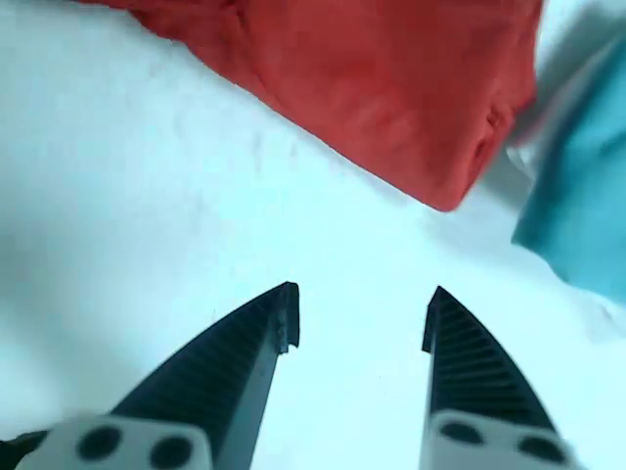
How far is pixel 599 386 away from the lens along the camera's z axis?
265mm

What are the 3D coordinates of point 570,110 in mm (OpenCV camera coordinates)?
(110, -56, 197)

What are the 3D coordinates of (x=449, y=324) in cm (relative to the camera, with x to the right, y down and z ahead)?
(3.2, 2.2, 11.1)

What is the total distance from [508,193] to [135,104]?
187 millimetres

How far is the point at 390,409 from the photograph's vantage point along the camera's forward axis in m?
0.264

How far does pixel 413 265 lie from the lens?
0.237 metres

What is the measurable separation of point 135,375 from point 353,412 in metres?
0.127

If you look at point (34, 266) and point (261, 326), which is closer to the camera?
point (261, 326)

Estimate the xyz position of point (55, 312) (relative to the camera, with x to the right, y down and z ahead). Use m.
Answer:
(-0.142, 0.041, 0.235)

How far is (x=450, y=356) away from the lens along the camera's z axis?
98 millimetres

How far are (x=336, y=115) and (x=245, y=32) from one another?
0.054m

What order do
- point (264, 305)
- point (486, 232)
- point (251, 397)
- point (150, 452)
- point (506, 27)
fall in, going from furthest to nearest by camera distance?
point (486, 232) → point (506, 27) → point (264, 305) → point (251, 397) → point (150, 452)

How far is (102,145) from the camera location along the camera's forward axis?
8.31 inches

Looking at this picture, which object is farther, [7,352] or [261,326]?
[7,352]

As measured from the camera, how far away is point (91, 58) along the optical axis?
7.84 inches

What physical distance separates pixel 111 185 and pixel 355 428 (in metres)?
0.194

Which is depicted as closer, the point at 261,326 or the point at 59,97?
the point at 261,326

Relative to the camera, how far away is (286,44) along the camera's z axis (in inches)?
7.74

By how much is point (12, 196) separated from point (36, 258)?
0.033m

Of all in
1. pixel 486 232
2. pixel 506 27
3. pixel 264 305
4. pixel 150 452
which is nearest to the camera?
pixel 150 452

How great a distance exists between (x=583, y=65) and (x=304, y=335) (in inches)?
7.64

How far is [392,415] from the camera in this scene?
266mm

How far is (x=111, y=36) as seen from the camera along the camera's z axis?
197 mm
